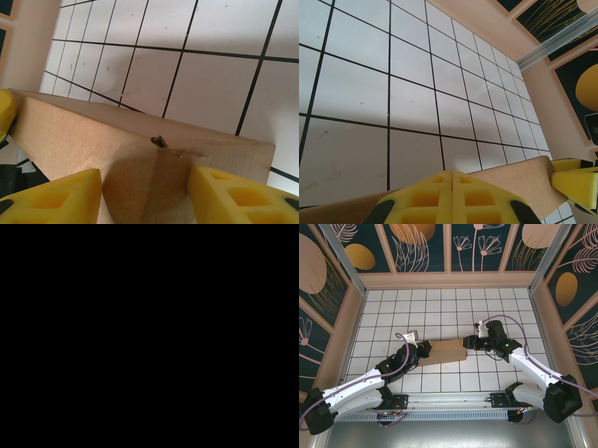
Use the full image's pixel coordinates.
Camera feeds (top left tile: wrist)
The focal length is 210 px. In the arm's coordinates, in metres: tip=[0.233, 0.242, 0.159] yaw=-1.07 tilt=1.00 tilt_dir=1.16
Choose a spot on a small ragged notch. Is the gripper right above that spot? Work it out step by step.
Small ragged notch: pixel (159, 142)
Spot straight below the gripper: (146, 178)
Offset right in the picture: about 0.015 m
Offset up in the picture: about 0.015 m
Picture right, in the arm's axes = (cos(yaw), sin(yaw)) = (cos(-1.07), sin(-1.07)) = (0.480, -0.877)
Picture up, in the arm's axes = (-sin(yaw), cos(yaw)) = (0.877, 0.480)
Move = offset right * picture right + offset up * picture up = 0.015 * (0.480, -0.877) + 0.015 * (0.877, 0.480) = (0.020, -0.006) m
New position = tip + move = (0.233, 0.242) + (0.020, -0.006) = (0.253, 0.236) m
Length of the move = sqrt(0.020^2 + (-0.006)^2) = 0.021 m
Lined up (within 0.02 m)? 0.021 >= 0.02, so no
